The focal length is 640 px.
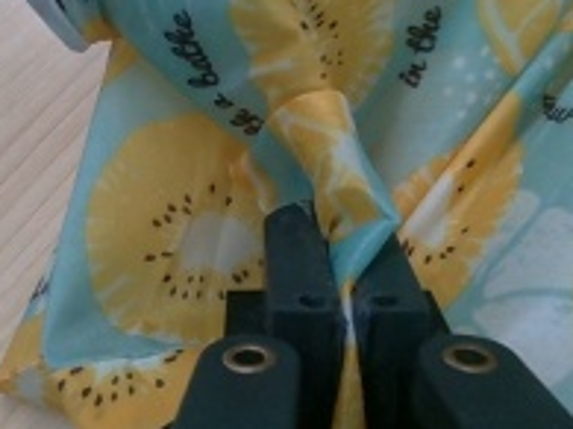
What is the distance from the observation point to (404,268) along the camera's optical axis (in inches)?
3.54

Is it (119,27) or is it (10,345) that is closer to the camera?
(119,27)

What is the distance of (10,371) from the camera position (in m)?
0.166

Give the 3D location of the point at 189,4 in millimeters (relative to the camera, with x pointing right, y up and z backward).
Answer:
(-16, 34, -101)

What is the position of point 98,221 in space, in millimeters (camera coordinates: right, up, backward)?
(-39, -2, -129)

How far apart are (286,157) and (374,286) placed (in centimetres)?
4.1

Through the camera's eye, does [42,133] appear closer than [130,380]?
No

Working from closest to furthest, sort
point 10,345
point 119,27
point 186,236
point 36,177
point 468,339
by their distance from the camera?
point 468,339, point 119,27, point 186,236, point 10,345, point 36,177

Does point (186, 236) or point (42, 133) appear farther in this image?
point (42, 133)

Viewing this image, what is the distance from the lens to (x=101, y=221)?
0.129 meters

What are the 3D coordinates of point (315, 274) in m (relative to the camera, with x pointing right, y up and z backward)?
(0.004, -0.008, -0.087)

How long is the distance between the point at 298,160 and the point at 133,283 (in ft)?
0.158

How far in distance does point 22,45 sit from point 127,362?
16.3 cm

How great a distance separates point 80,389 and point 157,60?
0.074 meters

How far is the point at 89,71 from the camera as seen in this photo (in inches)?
9.16

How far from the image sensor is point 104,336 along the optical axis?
0.451 ft

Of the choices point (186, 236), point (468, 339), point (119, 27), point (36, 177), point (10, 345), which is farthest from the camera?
point (36, 177)

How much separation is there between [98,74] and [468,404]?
7.91 inches

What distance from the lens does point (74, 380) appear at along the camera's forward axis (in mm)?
139

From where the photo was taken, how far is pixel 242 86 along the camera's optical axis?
0.114 metres

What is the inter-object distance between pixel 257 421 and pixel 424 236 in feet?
0.259

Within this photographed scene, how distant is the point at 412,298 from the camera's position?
3.24 inches

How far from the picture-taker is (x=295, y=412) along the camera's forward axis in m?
0.063
